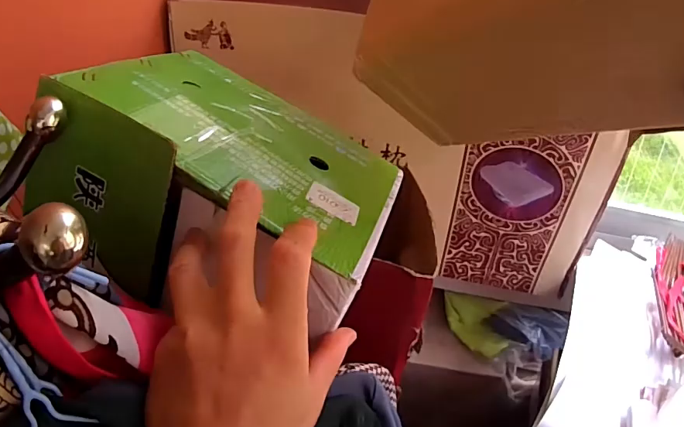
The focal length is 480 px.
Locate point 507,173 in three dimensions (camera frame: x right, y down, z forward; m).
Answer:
(0.230, -0.056, 0.635)

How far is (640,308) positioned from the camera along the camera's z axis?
653 mm

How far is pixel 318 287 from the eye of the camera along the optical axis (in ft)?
0.944

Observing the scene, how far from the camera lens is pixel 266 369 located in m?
0.220

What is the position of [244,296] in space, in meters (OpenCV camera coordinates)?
(-0.049, 0.042, 0.234)

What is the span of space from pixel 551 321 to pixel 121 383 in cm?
84.9

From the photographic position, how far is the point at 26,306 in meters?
0.186

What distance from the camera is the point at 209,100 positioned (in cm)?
36.3

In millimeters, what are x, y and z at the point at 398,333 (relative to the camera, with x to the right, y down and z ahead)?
(65, 140, 540)

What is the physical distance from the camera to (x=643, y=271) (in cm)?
71.9

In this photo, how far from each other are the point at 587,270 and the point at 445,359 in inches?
13.32

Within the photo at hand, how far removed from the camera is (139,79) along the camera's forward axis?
0.336 meters

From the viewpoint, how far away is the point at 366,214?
344 millimetres

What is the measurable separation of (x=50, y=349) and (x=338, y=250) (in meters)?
0.178

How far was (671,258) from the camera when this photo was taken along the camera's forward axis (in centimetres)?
66.4
